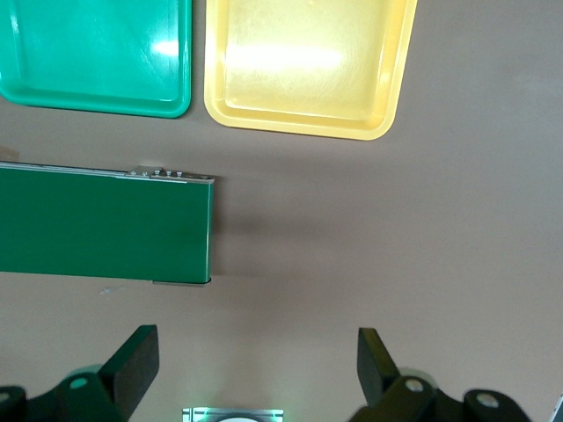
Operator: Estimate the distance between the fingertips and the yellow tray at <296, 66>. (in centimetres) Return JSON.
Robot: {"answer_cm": 40.7}
